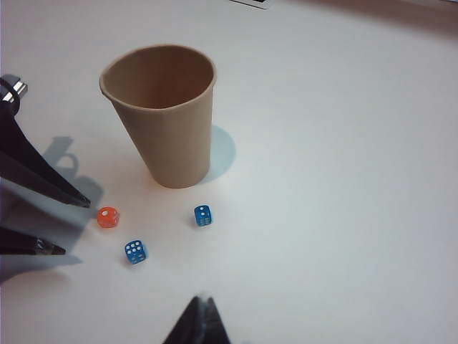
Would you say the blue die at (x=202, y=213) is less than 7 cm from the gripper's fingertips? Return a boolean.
False
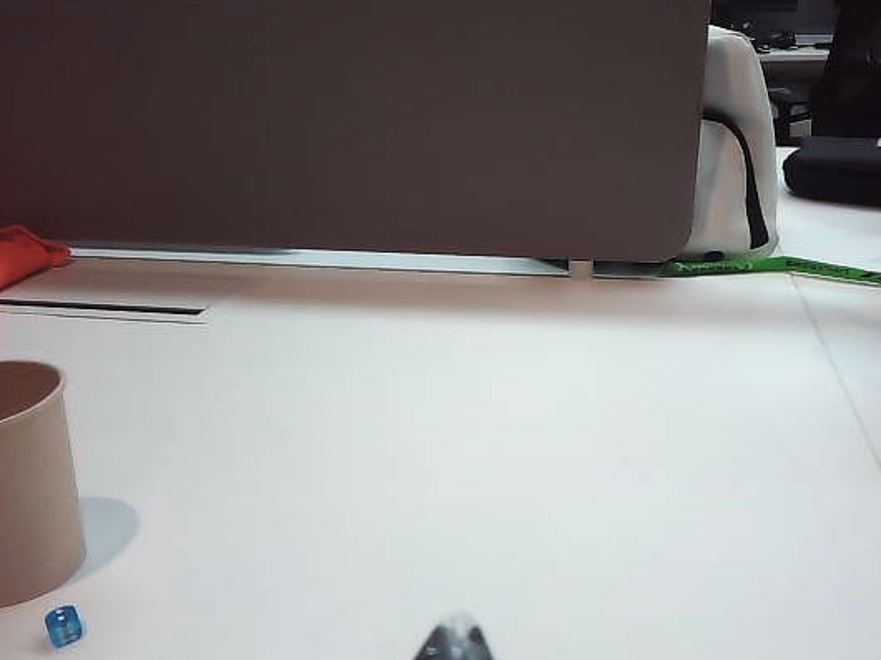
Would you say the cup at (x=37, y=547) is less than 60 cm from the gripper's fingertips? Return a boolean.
True
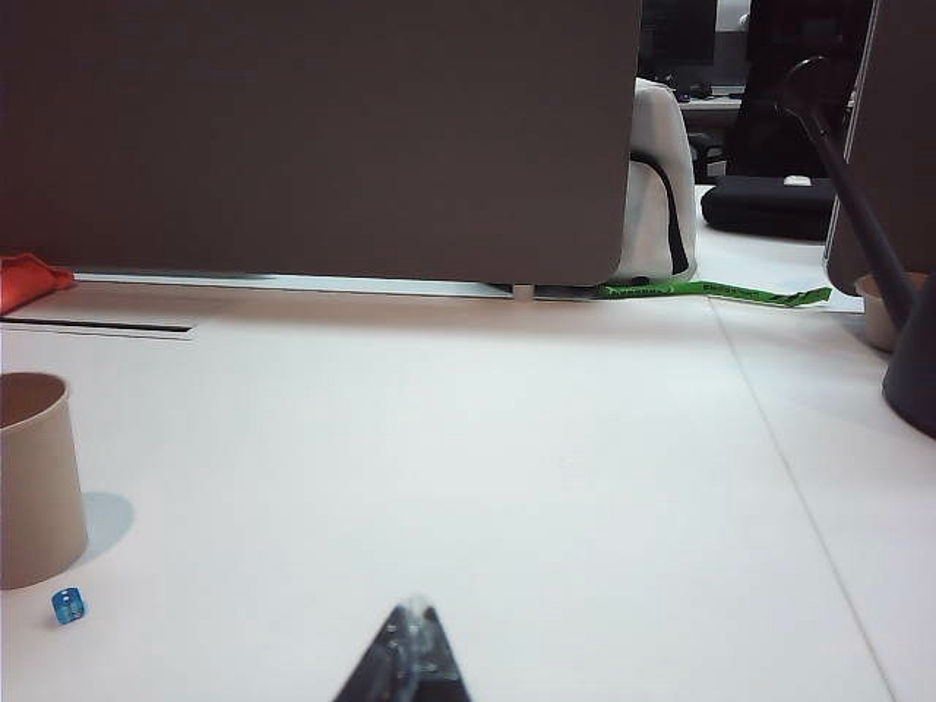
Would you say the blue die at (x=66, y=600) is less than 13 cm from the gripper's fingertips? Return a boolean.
False
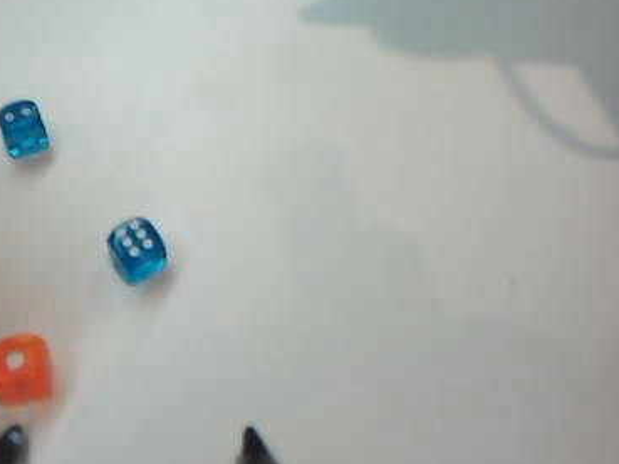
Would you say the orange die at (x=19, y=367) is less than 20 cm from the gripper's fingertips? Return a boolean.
True
